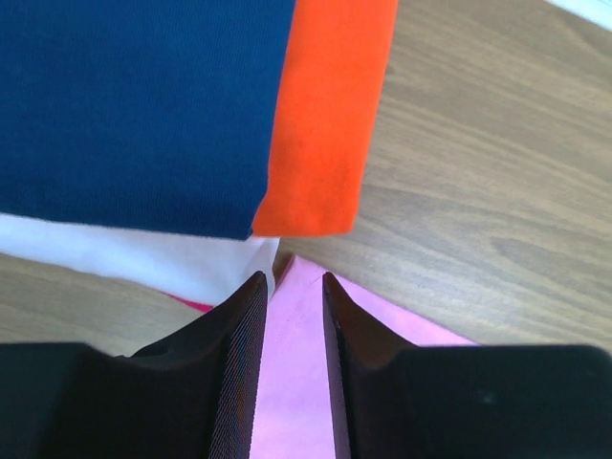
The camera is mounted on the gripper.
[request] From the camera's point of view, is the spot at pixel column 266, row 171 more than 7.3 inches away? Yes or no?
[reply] No.
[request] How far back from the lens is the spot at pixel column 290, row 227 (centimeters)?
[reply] Maybe 15.6 centimeters.
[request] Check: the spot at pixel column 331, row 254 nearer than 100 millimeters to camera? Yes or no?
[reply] No.
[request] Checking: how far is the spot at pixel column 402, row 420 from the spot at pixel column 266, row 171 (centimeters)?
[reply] About 8.9 centimeters.
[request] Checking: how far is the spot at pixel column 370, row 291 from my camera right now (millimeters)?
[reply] Depth: 205 millimeters.
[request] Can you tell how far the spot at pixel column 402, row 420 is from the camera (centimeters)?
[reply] Approximately 3.7 centimeters.
